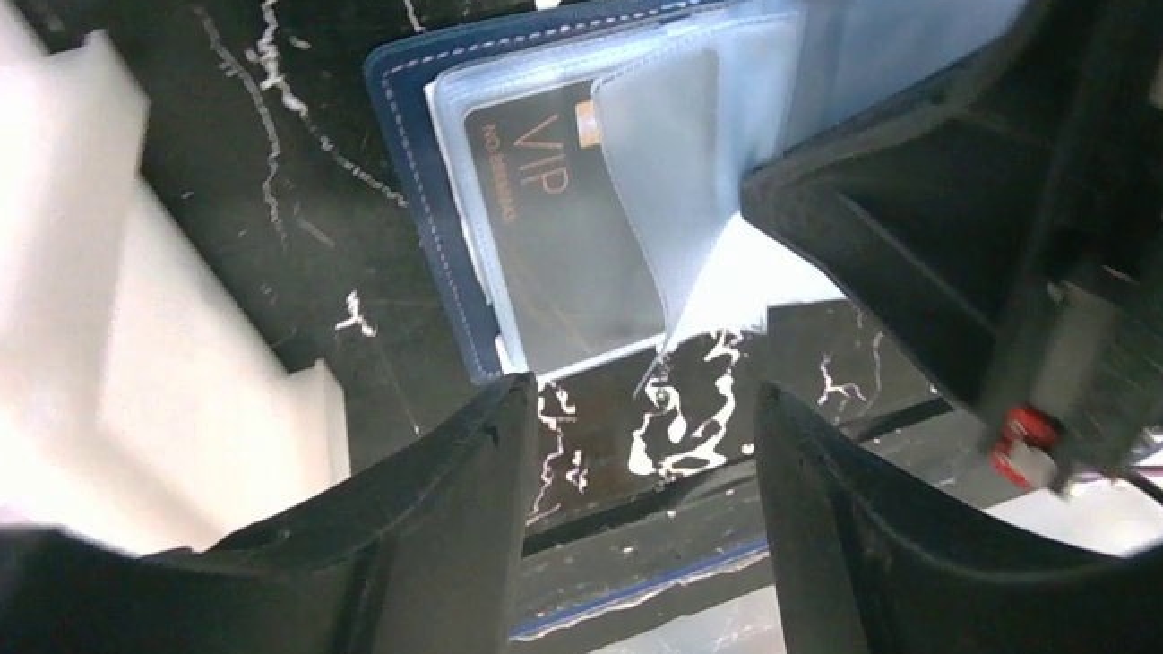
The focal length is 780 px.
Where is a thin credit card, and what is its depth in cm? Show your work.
Pixel: (585, 298)
Endpoints: (496, 245), (622, 210)
Size in the image = sqrt((622 - 496)**2 + (245 - 210)**2) = 131 px
Real size ~ 3.1 cm
Distance from the camera = focal length * real size / size in the image = 780 * 3.1 / 131 = 18.5 cm
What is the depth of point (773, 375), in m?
0.276
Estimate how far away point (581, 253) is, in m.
0.191
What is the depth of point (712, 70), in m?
0.168
